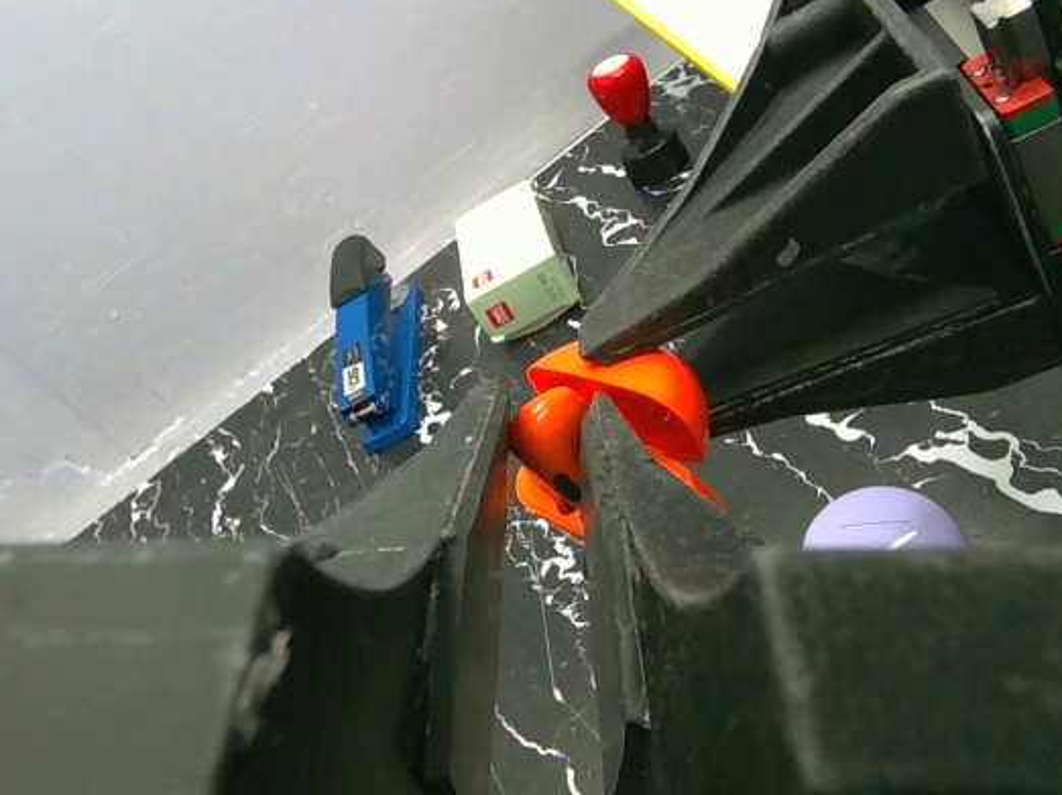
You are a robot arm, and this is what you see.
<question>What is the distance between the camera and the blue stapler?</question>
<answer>I'd estimate 47.6 centimetres.</answer>
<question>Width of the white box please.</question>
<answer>Looks like 5.8 centimetres.</answer>
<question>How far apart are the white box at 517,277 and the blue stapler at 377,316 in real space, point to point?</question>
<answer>Best guess: 10.2 centimetres.</answer>
